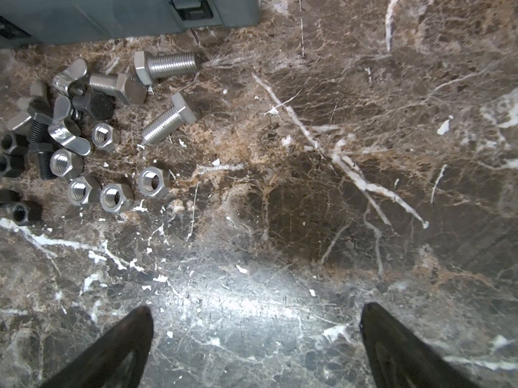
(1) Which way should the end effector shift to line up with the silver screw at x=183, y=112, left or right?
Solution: left
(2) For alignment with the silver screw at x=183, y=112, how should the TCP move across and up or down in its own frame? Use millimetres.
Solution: left: 59 millimetres, up: 64 millimetres
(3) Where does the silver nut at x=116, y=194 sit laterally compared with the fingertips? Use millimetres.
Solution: left: 132 millimetres
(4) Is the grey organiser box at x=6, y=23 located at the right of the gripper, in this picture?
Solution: no
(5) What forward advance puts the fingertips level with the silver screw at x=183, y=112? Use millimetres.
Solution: 117 millimetres
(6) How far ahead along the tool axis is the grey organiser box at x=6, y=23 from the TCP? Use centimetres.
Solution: 17.3 centimetres
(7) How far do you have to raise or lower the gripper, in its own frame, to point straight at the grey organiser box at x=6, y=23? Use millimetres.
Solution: up: 127 millimetres
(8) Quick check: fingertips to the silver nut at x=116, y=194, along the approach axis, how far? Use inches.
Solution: 4.7 inches
